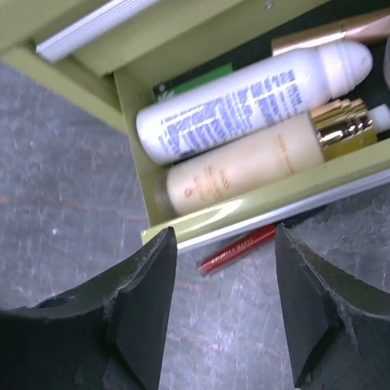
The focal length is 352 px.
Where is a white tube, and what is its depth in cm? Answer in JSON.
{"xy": [251, 94], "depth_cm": 22.1}
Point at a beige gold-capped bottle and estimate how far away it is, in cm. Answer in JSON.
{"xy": [251, 159], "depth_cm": 21.5}
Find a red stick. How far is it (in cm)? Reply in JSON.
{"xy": [240, 246], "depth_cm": 25.3}
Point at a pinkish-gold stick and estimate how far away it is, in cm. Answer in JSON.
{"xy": [334, 31], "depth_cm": 22.8}
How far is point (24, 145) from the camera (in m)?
0.376
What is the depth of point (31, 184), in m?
0.359
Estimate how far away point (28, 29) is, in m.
0.166
